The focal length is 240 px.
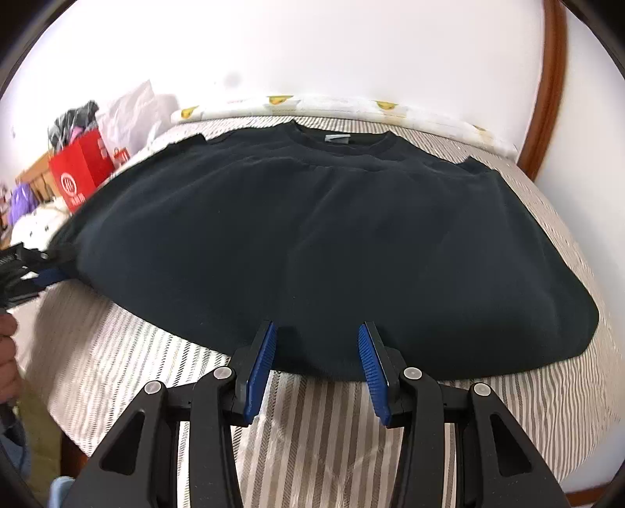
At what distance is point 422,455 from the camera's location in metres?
0.043

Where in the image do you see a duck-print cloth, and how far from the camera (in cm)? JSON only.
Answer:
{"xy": [344, 105], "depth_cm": 43.5}

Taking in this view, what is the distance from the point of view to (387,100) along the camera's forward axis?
0.443 m

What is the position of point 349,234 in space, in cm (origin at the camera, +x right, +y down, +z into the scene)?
(2.0, -2.0, 15.8)

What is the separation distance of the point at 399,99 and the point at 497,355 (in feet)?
1.782

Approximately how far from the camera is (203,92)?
1.467 ft

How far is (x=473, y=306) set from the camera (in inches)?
5.04

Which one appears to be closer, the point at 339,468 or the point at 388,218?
the point at 339,468

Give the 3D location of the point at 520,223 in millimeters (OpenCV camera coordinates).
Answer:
(196, -40, 173)

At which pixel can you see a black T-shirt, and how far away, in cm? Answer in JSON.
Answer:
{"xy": [332, 234], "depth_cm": 15.8}

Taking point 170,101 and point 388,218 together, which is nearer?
point 388,218

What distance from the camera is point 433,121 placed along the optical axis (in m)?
0.427

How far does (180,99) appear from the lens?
454 millimetres

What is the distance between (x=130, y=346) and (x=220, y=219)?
124 millimetres

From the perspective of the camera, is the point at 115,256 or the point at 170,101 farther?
the point at 170,101

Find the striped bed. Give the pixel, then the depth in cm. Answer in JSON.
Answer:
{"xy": [320, 421], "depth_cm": 12.3}

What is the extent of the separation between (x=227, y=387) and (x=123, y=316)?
0.161 meters

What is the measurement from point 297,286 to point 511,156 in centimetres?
64.1

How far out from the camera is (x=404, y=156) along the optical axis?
0.903 feet

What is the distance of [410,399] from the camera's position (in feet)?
0.221
